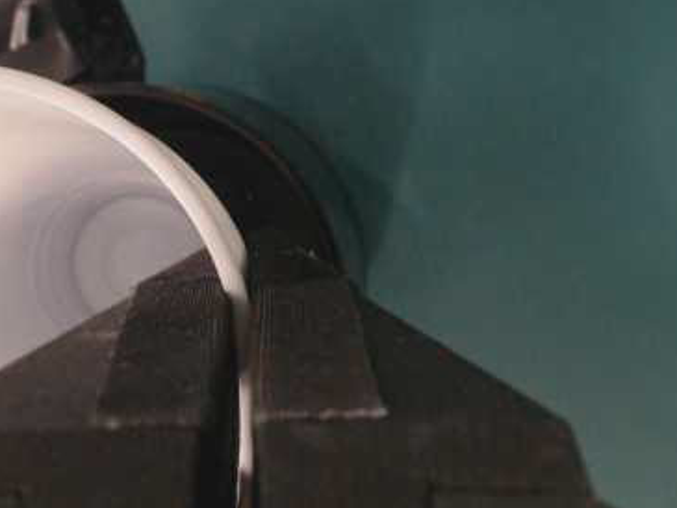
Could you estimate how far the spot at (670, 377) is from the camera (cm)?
The distance from the camera to the spot at (670, 377) is 24.7 cm.
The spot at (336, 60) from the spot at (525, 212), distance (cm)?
Going straight from the spot at (336, 60) to the spot at (525, 212) covers 4.9 cm.
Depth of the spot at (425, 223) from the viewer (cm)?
Along the camera's viewing axis, the spot at (425, 223) is 24.7 cm out.
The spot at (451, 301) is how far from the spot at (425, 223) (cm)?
The spot at (451, 301) lies at a distance from the spot at (425, 223) of about 1.7 cm.
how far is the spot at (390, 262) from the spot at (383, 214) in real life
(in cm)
The spot at (390, 262) lies at a distance from the spot at (383, 214) of about 1.0 cm.
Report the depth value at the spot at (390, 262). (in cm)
In camera coordinates, the spot at (390, 262) has a depth of 24.9 cm.
